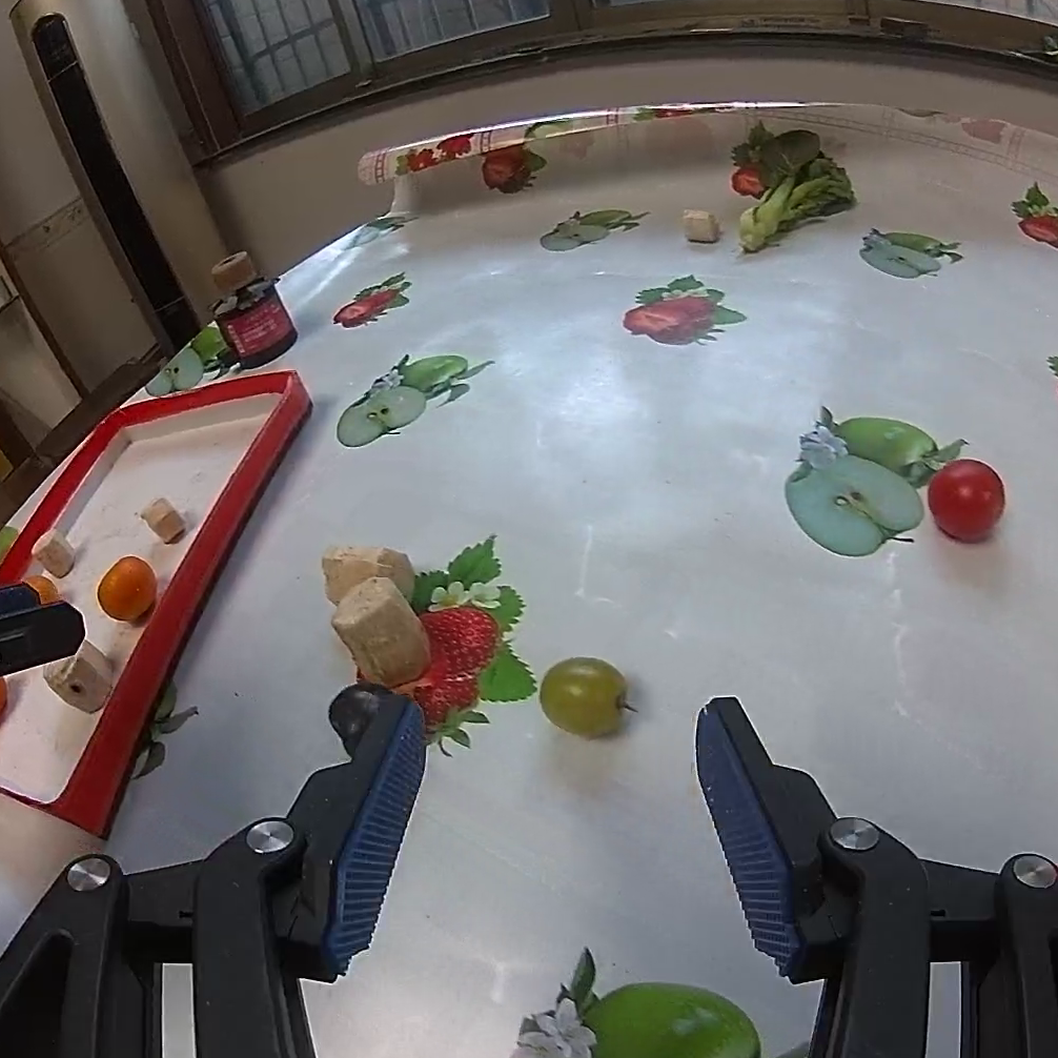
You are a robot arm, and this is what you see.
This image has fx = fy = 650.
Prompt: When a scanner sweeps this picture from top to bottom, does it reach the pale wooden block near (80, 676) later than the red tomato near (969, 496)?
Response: yes

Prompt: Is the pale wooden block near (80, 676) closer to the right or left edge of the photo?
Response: left

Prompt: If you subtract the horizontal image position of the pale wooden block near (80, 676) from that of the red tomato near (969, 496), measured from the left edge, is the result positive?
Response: yes

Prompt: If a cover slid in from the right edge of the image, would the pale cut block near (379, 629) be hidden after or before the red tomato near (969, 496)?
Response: after

